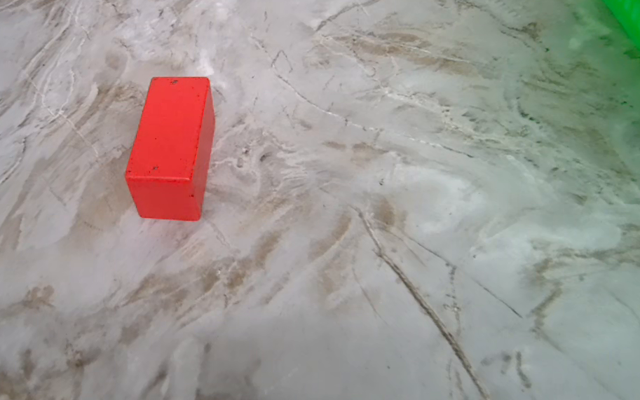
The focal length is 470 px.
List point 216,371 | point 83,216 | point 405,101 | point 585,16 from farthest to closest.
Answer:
1. point 585,16
2. point 405,101
3. point 83,216
4. point 216,371

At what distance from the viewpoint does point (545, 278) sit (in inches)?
7.92

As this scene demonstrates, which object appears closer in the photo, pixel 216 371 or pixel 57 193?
pixel 216 371

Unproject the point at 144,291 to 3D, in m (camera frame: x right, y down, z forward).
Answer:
(-0.071, 0.035, 0.181)

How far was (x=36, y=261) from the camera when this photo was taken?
18.3 cm

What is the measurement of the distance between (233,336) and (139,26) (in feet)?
0.65

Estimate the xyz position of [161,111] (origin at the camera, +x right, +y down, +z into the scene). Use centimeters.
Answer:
(-7.0, -3.6, 19.7)

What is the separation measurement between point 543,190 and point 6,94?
273mm

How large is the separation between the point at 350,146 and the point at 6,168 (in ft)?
0.56

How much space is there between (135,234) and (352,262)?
9.2 cm

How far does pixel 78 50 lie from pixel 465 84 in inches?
8.54

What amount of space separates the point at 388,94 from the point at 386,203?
2.48 inches

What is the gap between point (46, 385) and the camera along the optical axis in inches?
6.21

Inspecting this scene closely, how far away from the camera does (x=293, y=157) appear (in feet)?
0.74

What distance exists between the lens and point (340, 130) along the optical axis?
0.774ft

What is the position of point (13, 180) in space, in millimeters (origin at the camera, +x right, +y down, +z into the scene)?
(-151, -8, 205)

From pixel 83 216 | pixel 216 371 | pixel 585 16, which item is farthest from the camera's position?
pixel 585 16

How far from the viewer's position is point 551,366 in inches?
7.20

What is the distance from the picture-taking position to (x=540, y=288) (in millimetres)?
198

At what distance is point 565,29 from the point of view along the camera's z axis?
0.930 ft

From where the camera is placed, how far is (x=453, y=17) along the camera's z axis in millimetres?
287

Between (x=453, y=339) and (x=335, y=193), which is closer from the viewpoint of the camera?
(x=453, y=339)
